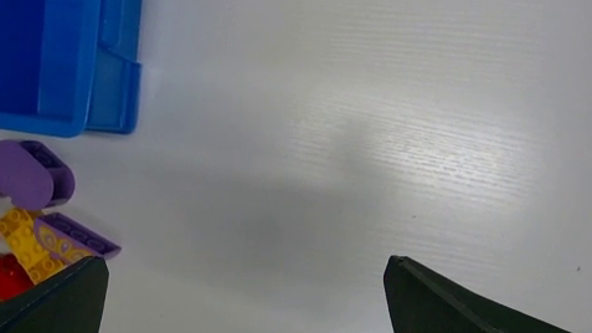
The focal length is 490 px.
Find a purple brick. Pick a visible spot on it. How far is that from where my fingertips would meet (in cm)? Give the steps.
Where the fingertips would meet: pixel (244, 267), depth ≈ 14.9 cm
Purple brick: pixel (68, 240), depth ≈ 36.9 cm
Ahead = object depth − fingertip depth = 36.9 − 14.9 = 22.0 cm
Right of the fingertips ≈ -13.7 cm
Down from the fingertips ≈ 1.2 cm
Straight-line distance = √(ahead² + right² + down²) = √(22.0² + (-13.7)² + 1.2²) = 25.9 cm
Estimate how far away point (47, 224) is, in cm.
37.2
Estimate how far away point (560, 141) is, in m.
0.323
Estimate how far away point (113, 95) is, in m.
0.343
